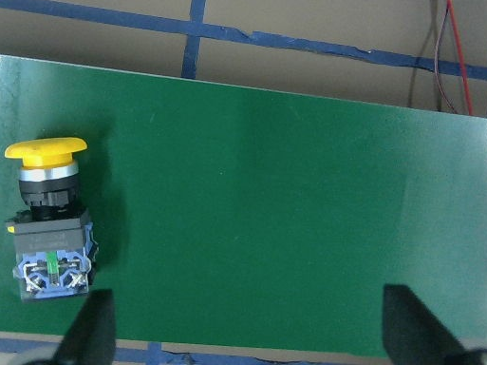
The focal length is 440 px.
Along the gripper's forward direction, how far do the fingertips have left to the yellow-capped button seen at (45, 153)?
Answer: 67 millimetres
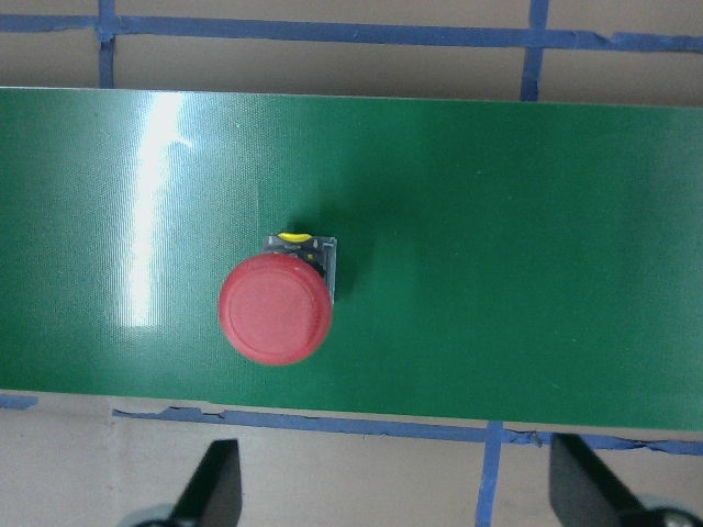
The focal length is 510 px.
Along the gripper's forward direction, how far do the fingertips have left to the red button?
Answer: 28 millimetres
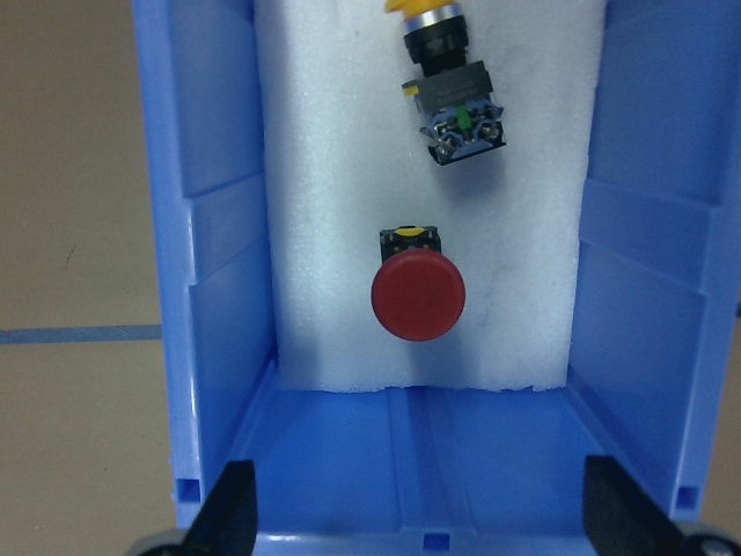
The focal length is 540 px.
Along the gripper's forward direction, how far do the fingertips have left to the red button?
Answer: 60 millimetres
